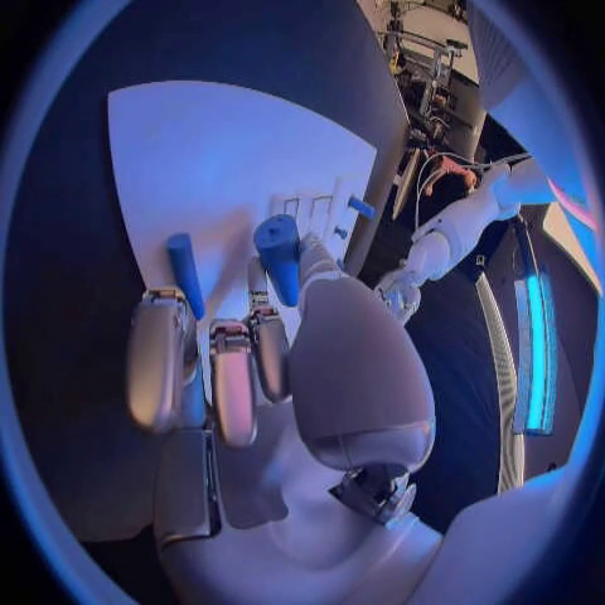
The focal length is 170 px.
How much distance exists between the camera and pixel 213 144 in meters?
0.074

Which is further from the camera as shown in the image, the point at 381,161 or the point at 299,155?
the point at 381,161

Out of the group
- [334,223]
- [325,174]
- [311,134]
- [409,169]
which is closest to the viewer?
[311,134]

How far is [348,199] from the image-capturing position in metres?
0.261

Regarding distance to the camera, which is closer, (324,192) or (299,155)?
(299,155)

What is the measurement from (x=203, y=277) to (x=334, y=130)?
7.17 inches

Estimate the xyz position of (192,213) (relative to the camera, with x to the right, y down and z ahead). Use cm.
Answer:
(-6.5, -4.3, 8.6)

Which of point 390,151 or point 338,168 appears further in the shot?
point 390,151

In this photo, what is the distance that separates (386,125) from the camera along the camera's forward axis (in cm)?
26.2

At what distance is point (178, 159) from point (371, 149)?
0.322 metres

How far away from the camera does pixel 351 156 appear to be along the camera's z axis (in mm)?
205

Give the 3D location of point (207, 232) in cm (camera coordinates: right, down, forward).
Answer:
(-6.2, -3.7, 10.1)

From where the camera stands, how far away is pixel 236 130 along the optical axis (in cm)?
8.0

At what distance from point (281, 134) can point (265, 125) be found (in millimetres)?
18

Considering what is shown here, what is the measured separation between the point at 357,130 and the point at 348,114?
1.55 inches

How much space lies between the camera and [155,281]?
84mm

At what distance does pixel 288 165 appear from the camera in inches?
5.06

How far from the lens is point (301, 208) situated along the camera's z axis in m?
0.155

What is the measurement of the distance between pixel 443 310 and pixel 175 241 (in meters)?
2.142

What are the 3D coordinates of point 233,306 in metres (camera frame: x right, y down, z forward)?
(-0.063, 0.004, 0.158)

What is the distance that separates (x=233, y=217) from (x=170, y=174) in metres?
0.052

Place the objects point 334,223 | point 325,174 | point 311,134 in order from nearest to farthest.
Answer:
point 311,134, point 325,174, point 334,223

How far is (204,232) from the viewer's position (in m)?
0.099
